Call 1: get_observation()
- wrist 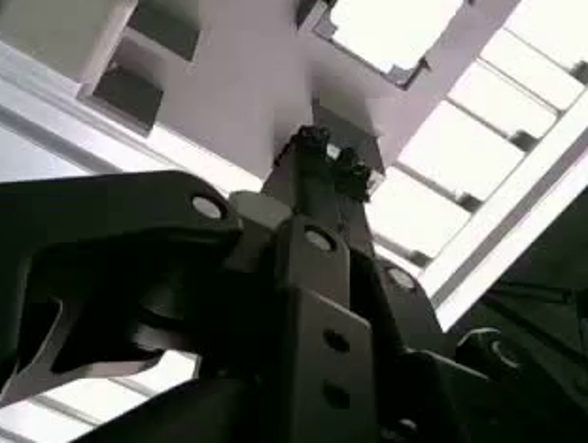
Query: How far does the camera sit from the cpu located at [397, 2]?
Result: Its depth is about 30.4 centimeters.
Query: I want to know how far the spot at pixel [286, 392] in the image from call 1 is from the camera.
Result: Maybe 8.2 centimeters.
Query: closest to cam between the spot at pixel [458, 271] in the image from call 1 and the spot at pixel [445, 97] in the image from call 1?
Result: Pretty sure it's the spot at pixel [445, 97] in the image from call 1.
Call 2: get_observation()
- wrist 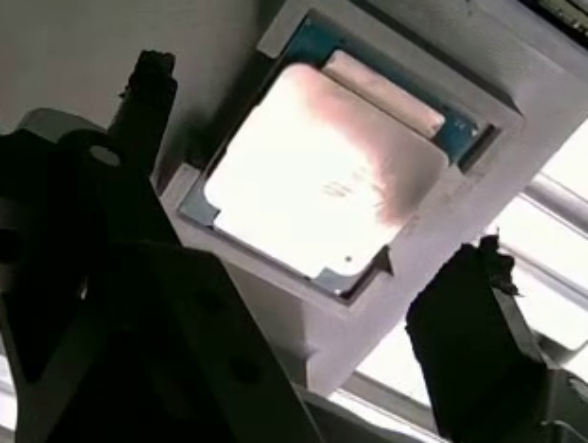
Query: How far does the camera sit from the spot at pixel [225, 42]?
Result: Its depth is about 16.4 centimeters.
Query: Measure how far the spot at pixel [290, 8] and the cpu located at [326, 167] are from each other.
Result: ~3.4 centimeters
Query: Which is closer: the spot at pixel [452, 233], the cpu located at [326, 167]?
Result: It looks like the cpu located at [326, 167] is nearer.
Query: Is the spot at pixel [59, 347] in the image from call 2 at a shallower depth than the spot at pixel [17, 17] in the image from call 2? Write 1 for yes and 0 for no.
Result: 1
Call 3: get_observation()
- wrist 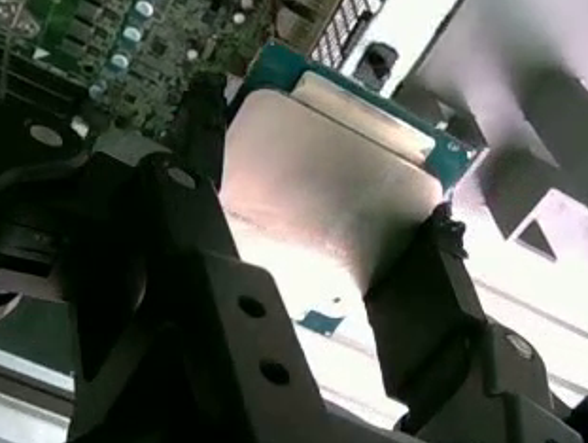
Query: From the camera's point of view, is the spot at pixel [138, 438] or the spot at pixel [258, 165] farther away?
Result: My answer is the spot at pixel [258, 165].
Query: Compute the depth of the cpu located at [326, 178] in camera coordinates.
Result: I'd estimate 14.1 centimeters.
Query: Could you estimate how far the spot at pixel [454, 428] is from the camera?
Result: The depth is 10.7 centimeters.
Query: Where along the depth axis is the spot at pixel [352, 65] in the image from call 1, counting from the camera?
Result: 32.0 centimeters.
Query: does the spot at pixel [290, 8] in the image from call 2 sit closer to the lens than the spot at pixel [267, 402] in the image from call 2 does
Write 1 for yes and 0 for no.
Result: 0
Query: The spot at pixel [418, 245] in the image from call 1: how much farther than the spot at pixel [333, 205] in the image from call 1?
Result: Roughly 22.9 centimeters farther from the camera.
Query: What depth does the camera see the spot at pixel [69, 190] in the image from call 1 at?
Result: Estimated at 10.3 centimeters.
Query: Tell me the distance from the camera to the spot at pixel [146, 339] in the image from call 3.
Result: The spot at pixel [146, 339] in the image from call 3 sits about 8.9 centimeters away.
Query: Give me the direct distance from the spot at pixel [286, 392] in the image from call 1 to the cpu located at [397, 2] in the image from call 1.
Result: Approximately 25.0 centimeters.
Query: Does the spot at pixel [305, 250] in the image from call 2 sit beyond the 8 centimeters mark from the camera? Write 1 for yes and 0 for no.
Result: 1
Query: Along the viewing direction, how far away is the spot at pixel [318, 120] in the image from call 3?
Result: The depth is 13.6 centimeters.
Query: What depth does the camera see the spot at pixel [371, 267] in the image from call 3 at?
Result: Roughly 15.2 centimeters from the viewpoint.
